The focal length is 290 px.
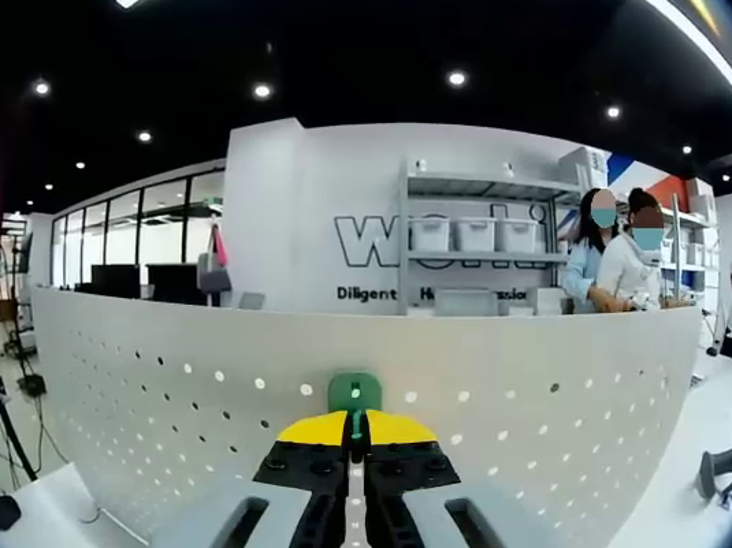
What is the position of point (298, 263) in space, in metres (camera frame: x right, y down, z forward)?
(-0.610, -0.100, 2.592)

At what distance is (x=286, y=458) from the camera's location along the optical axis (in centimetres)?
6.6

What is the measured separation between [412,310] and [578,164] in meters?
1.893

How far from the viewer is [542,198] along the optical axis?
7.350 feet

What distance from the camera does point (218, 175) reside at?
3.203 metres

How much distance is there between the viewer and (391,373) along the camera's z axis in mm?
129

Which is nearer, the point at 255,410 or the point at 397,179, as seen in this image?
the point at 255,410

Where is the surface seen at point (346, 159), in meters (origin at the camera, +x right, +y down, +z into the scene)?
(-0.173, -1.075, 2.554)

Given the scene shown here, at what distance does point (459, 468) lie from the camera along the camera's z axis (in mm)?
126

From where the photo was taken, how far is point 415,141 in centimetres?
249.7

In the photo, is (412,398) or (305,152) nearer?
(412,398)

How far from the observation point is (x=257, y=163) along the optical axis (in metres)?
2.421

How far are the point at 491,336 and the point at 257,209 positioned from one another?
8.466ft

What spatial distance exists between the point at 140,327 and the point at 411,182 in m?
2.076

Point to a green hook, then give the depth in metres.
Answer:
(355, 391), 0.124 metres

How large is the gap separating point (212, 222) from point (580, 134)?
454.0 centimetres

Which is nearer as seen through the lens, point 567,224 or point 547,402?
point 547,402

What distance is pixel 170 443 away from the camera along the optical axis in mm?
148
